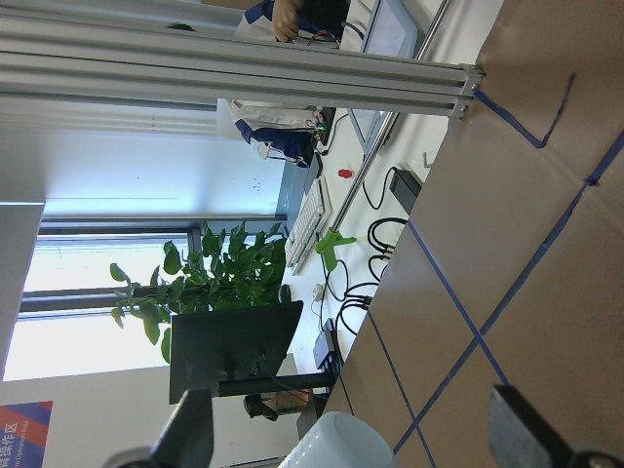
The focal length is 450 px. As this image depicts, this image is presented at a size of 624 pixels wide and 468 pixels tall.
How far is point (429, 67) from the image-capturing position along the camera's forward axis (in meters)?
0.550

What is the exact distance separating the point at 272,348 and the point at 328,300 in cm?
21.6

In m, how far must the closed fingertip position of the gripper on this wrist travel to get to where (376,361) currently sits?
0.761

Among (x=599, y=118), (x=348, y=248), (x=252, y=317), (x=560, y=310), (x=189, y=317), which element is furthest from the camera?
(x=348, y=248)

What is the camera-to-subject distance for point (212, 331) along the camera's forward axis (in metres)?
1.091

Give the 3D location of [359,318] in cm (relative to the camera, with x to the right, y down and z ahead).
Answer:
(10.3, 19.3, 103.8)

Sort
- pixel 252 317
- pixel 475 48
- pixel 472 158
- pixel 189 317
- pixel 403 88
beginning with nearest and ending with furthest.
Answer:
1. pixel 403 88
2. pixel 472 158
3. pixel 475 48
4. pixel 189 317
5. pixel 252 317

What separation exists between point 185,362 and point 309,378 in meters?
0.341

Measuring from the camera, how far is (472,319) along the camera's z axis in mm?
614

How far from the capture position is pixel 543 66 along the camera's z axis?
49.1cm

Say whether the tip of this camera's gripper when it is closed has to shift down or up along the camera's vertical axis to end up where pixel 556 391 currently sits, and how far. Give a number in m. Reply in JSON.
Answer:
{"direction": "down", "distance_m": 0.111}

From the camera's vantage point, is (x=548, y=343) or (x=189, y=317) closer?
(x=548, y=343)

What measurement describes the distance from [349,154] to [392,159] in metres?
0.223

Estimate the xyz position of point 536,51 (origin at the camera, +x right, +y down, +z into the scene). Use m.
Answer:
(0.246, -0.202, 0.499)

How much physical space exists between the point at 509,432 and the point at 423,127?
773mm

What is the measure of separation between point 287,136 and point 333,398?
965mm

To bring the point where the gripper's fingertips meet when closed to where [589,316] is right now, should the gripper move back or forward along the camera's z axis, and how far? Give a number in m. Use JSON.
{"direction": "forward", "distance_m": 0.285}

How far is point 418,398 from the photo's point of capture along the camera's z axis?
74.4cm

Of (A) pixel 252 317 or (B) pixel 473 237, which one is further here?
(A) pixel 252 317

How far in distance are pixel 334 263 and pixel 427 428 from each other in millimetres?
523

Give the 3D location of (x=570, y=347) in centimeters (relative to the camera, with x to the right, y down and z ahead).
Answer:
(26.5, 11.7, 46.7)

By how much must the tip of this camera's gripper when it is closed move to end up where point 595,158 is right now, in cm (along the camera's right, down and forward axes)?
(25.9, -13.1, 27.6)

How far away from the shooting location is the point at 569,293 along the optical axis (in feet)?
1.530

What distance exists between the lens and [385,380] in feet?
2.802

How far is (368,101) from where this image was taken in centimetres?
55.5

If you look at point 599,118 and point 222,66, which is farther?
point 222,66

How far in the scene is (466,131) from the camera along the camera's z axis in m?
0.614
